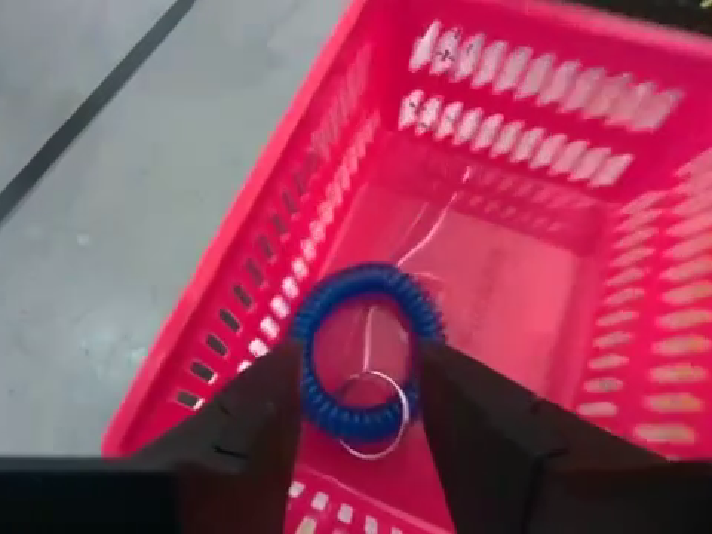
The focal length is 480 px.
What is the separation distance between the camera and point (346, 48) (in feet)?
0.50

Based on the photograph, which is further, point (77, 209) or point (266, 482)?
point (77, 209)

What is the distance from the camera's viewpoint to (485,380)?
0.279 feet

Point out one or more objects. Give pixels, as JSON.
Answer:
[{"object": "pink-red basket", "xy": [509, 282]}]

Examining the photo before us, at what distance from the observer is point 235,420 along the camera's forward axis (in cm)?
6.5

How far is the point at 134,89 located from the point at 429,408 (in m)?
0.36

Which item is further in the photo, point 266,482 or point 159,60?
point 159,60

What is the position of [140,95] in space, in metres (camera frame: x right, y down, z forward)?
(-0.164, -0.130, 0.353)

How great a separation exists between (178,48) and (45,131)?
0.12 m

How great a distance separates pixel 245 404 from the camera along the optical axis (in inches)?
2.79

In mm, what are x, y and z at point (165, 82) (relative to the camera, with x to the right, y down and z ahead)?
(-147, -142, 358)

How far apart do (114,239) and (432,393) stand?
0.27 meters

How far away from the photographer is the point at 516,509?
0.07 meters

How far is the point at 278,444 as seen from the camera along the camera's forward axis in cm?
7.3

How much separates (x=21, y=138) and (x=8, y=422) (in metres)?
0.21

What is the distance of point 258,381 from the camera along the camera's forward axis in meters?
0.08

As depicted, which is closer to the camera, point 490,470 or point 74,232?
point 490,470

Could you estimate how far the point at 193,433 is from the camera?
0.200ft
